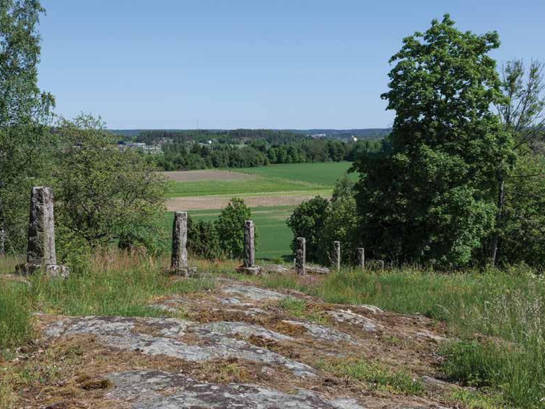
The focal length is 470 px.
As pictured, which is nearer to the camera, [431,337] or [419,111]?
[431,337]

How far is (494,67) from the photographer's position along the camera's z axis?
1021 inches

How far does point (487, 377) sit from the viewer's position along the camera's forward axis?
20.6 feet

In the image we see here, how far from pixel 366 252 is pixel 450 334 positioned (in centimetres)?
1892

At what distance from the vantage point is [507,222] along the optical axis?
106 ft

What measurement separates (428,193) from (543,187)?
51.2 feet

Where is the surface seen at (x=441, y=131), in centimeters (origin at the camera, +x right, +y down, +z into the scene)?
(891, -387, 2474)

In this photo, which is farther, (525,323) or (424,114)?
(424,114)

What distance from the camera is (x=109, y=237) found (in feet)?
81.9

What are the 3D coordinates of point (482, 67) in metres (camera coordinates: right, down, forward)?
(11.24, -7.30, 25.15)

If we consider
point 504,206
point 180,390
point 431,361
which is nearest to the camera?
point 180,390

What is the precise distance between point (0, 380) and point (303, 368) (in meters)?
3.32

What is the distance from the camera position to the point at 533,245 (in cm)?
3362

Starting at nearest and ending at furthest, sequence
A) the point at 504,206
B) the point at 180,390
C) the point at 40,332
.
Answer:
the point at 180,390
the point at 40,332
the point at 504,206

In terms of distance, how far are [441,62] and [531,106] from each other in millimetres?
8991

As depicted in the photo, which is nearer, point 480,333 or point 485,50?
point 480,333

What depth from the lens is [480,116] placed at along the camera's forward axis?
82.8ft

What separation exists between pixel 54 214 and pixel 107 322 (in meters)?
19.5

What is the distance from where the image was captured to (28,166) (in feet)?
82.4

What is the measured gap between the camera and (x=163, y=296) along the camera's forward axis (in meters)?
9.01

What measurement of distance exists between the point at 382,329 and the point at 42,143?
2294cm

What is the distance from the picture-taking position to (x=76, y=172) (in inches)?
1006

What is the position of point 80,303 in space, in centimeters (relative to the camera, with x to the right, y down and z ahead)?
(-314, 162, 762)
